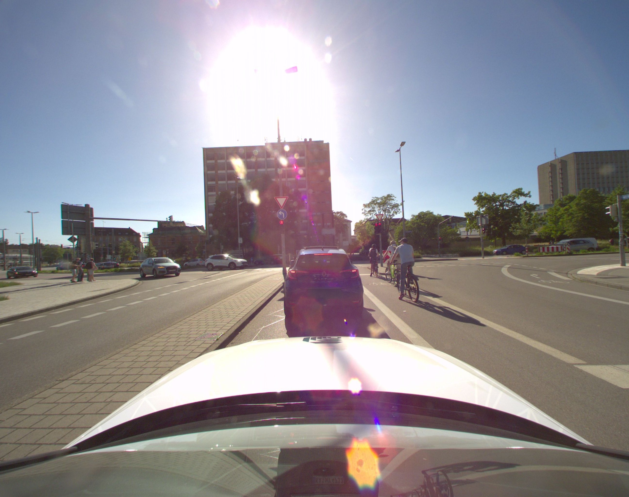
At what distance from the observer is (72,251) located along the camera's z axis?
42318 millimetres

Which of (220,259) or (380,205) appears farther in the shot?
(380,205)

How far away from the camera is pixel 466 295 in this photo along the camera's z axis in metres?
7.28

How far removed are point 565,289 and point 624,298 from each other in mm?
1383

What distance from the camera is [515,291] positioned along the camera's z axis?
767 centimetres

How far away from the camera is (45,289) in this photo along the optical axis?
560 inches

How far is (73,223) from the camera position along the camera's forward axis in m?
18.8

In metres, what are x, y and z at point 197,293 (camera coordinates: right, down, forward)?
(-4.61, 1.74, 8.91)

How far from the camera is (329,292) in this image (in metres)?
5.00

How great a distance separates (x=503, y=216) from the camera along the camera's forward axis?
42.5m

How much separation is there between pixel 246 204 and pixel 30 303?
44971 millimetres

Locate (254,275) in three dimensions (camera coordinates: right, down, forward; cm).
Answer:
(-411, 181, 1508)

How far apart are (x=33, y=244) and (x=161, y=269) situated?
69.7m

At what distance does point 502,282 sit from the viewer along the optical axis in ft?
31.0

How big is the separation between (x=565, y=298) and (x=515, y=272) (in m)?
6.35

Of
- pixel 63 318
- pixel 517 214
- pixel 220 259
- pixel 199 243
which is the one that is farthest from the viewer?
pixel 199 243

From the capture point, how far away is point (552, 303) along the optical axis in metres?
6.08

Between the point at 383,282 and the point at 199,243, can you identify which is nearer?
the point at 383,282

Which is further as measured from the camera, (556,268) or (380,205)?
(380,205)

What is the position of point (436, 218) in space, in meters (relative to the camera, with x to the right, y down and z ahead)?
(20.53, -4.94, 41.23)

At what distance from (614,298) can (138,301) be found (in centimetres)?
1439

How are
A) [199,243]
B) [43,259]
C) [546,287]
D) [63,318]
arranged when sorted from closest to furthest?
[63,318] < [546,287] < [43,259] < [199,243]

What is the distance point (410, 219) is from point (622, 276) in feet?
124
